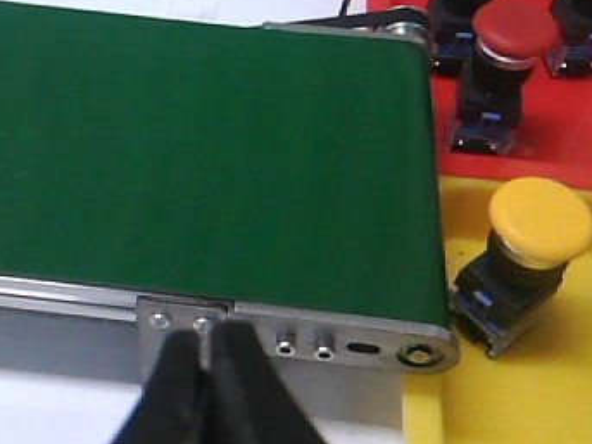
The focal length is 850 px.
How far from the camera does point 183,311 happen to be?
0.301 metres

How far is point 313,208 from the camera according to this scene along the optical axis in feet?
1.078

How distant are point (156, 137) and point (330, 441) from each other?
0.140 meters

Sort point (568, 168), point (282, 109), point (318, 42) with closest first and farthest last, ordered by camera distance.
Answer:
point (282, 109), point (318, 42), point (568, 168)

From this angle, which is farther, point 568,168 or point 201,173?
point 568,168

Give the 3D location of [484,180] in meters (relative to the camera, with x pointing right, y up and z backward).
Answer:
(0.085, 0.019, -0.400)

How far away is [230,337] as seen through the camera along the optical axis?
0.109m

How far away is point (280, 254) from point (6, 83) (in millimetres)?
142

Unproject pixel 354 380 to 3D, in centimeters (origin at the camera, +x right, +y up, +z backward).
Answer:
(2.4, -6.6, -36.8)

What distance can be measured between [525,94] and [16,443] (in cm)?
31.7

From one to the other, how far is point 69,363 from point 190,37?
0.153 meters

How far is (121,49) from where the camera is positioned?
369mm

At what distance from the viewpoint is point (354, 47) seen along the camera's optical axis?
38.5 centimetres

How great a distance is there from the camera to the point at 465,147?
43.4cm

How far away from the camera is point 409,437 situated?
1.061 feet

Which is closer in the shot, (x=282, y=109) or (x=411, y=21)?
(x=282, y=109)

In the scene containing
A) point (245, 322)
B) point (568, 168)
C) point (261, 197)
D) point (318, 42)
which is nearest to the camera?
point (245, 322)

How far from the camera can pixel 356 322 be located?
0.984 feet

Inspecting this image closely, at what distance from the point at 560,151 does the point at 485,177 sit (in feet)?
0.241

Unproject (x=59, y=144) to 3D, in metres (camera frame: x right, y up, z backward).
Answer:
(-0.095, 0.031, -0.333)

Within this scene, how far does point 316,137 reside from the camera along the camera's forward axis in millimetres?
351

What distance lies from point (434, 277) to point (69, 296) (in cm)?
13.1

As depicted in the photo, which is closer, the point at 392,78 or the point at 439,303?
the point at 439,303
